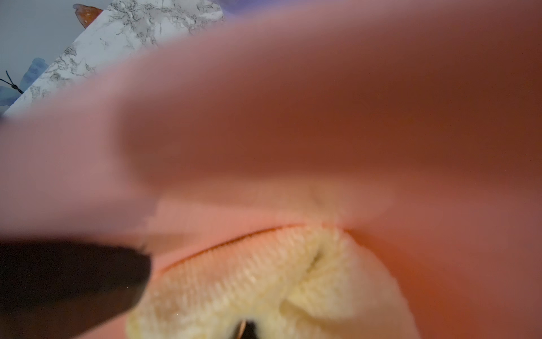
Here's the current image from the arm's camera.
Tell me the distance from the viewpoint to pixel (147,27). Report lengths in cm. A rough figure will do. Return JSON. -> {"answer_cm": 31}
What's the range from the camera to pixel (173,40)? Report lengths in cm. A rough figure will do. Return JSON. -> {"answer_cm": 29}
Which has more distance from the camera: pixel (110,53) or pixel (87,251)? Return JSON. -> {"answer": "pixel (110,53)"}
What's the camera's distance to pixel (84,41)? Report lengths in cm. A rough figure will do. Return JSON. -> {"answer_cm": 34}
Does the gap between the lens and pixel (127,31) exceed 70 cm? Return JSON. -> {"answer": false}
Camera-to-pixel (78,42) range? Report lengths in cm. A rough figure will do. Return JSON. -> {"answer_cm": 34}
